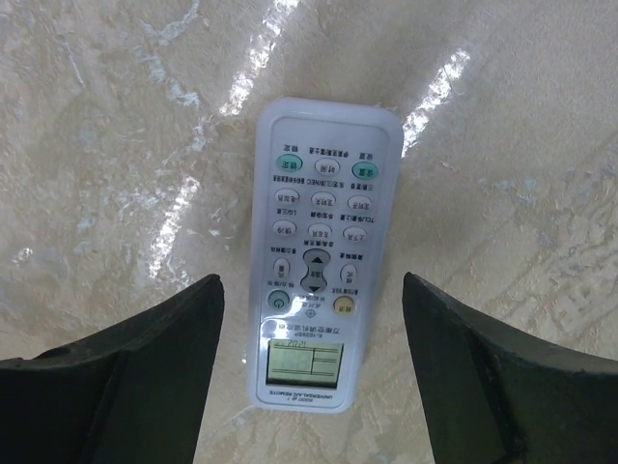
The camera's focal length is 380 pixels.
whats the distance to the remote control at pixel (319, 252) from the gripper fingers
Answer:
0.017 m.
